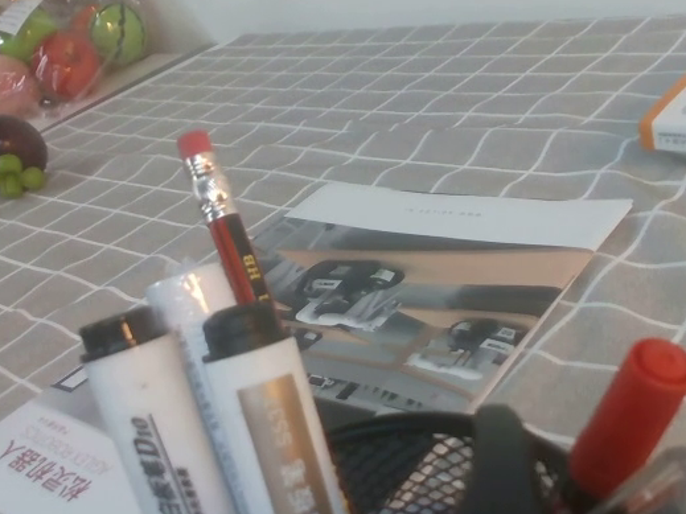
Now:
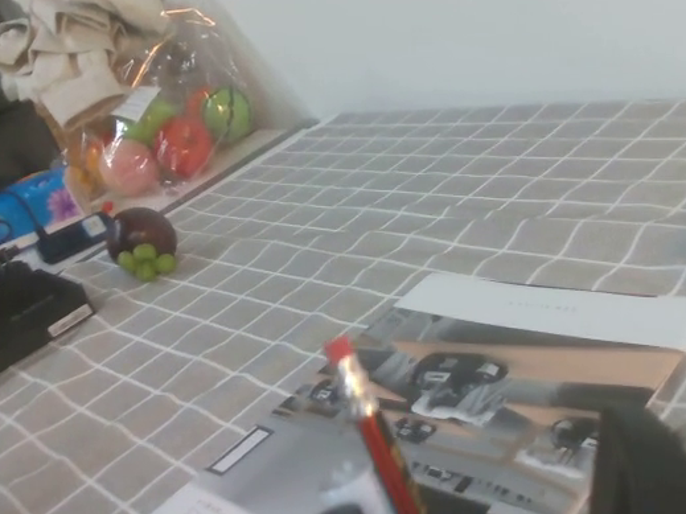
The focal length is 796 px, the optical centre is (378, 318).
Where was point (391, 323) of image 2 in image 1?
[280, 232]
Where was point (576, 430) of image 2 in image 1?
[475, 331]
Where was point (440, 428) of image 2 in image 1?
[326, 335]
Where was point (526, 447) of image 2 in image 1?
[420, 350]
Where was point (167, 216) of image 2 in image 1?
[41, 133]
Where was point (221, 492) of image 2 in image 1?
[67, 409]
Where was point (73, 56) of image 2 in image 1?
out of view
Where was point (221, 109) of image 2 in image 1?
[110, 26]
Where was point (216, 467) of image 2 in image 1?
[65, 383]
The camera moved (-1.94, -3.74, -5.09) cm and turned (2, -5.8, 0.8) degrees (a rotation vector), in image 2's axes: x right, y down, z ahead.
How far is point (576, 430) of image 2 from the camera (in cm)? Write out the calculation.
In image 1: (475, 331)
Lens distortion: small
Without the rotation = (475, 331) rotated by (-2, 5.8, -0.8) degrees = (559, 357)
Shift in y = 357 − 430 = -73 px
Pixels from centre = 357 − 318 = 39 px
Depth = (focal length × move down − pixels from centre × move ahead) / shift = (796 × (-3.74) − 39 × (-5.09)) / (-73) = (-2977.04 − (-198.51)) / (-73) = -2778.53 / (-73) = 38.1 cm
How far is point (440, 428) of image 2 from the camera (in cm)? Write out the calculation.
In image 1: (326, 335)
Lens distortion: small
Without the rotation = (326, 335) rotated by (-2, 5.8, -0.8) degrees = (407, 363)
Shift in y = 363 − 428 = -65 px
Pixels from centre = 363 − 318 = 45 px
Depth = (focal length × move down − pixels from centre × move ahead) / shift = (796 × (-3.74) − 45 × (-5.09)) / (-65) = (-2977.04 − (-229.05)) / (-65) = -2747.99 / (-65) = 42.3 cm
